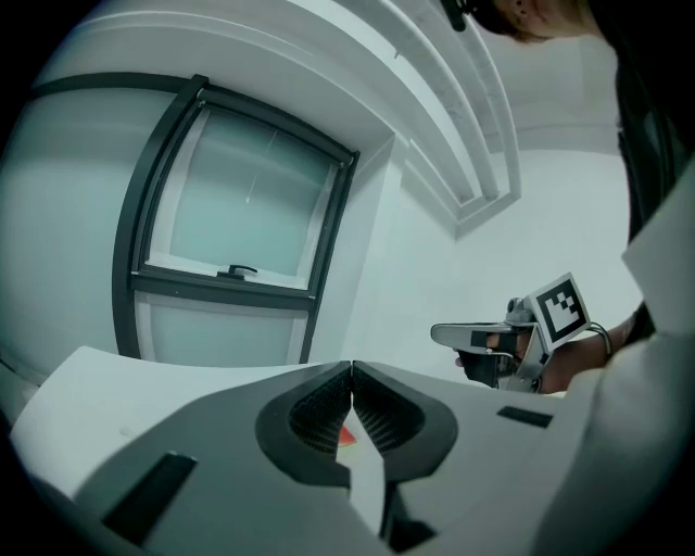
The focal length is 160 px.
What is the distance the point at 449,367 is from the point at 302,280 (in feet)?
4.278

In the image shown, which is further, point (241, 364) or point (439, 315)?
point (439, 315)

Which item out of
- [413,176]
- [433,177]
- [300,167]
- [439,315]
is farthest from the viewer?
[439,315]

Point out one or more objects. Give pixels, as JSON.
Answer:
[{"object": "watermelon", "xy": [345, 437]}]

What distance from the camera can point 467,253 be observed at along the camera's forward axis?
1.174 metres

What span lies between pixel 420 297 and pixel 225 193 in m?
1.209

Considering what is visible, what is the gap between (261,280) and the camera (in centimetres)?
72.9

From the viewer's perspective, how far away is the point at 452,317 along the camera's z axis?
3.885 feet

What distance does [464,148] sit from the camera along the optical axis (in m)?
0.733

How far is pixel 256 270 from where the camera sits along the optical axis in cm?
70.0

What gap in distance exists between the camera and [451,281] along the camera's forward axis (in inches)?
49.19

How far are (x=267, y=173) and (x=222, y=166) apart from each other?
0.209m

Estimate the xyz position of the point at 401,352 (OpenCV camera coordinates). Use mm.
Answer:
(342, 492, 1011)

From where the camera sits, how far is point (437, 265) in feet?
3.627

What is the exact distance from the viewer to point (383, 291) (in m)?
0.793

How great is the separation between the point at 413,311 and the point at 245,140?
129.7cm

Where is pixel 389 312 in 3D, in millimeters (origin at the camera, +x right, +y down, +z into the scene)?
(211, 180, 852)

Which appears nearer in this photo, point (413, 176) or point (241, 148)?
point (241, 148)
